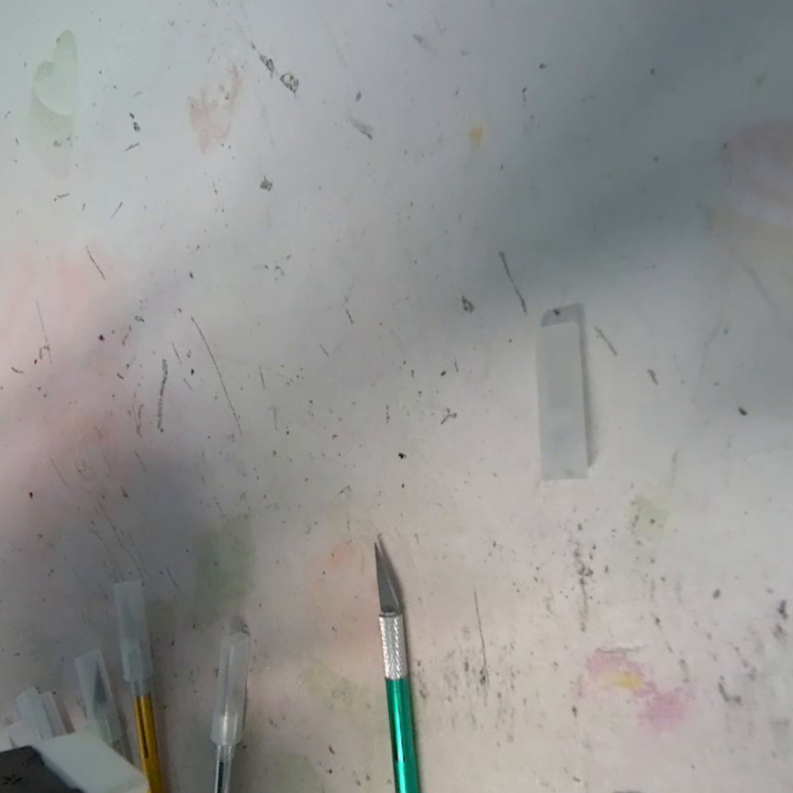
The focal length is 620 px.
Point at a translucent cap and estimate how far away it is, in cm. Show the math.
Location: (234, 653)
Edges: (224, 747), (238, 630)
Apparent size = √((238 - 224)² + (747 - 630)²) = 118 px
Actual size ≈ 5.0 cm
Distance = focal length · actual size / apparent size = 620 · 5.0 / 118 = 26.3 cm
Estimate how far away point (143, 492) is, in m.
0.279
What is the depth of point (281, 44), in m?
0.221
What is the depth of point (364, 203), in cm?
20.9
